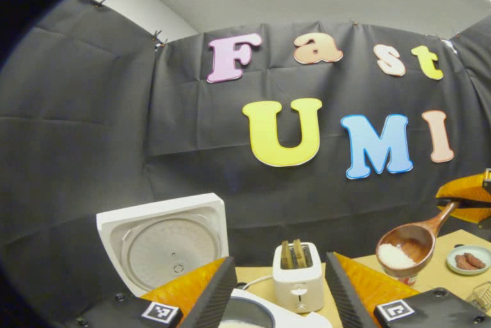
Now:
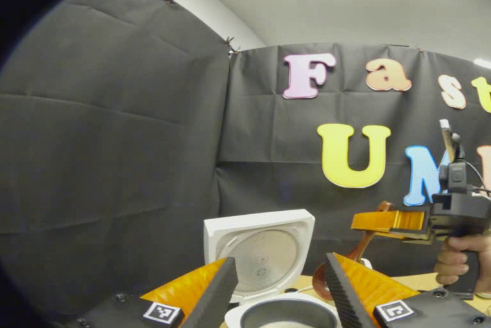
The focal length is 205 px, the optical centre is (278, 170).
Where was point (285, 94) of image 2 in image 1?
[209, 79]
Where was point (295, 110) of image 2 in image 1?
[219, 93]
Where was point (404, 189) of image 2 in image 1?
[345, 162]
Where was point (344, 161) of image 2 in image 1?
[274, 138]
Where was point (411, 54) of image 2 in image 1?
[343, 27]
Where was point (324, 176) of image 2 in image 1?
[254, 157]
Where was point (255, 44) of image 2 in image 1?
[184, 34]
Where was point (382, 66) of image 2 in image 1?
[311, 40]
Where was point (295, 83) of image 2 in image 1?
[219, 67]
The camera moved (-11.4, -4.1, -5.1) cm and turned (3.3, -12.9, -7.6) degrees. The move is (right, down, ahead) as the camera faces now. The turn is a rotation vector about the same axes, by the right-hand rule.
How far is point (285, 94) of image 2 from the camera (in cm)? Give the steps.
Match in image 1: (209, 79)
Lens distortion: too large to triangulate
Depth by eye ≈ 104.8 cm
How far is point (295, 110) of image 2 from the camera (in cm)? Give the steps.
Match in image 1: (219, 93)
Lens distortion: too large to triangulate
Depth by eye ≈ 102.5 cm
